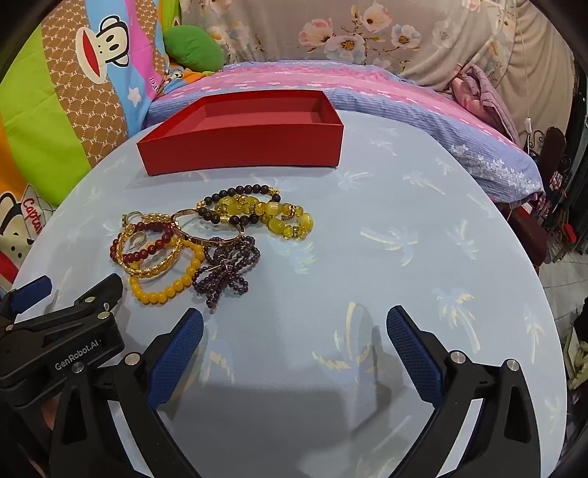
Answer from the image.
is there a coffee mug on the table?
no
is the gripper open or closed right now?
open
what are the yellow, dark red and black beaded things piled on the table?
bracelets
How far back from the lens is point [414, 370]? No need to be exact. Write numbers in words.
Eight centimetres
